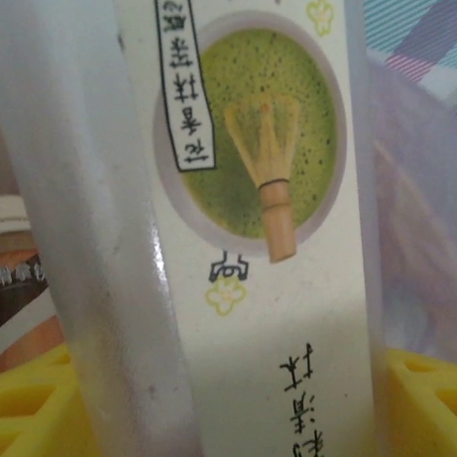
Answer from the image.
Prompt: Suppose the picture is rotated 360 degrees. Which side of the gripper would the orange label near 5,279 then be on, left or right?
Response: Left

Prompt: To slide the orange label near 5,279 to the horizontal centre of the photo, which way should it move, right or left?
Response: Right

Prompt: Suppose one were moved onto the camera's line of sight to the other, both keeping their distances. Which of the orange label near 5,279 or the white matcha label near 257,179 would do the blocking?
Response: The white matcha label

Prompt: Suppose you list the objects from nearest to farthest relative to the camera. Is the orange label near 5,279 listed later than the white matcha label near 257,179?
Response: Yes

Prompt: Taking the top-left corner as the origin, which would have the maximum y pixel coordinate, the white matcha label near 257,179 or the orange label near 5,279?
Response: The orange label

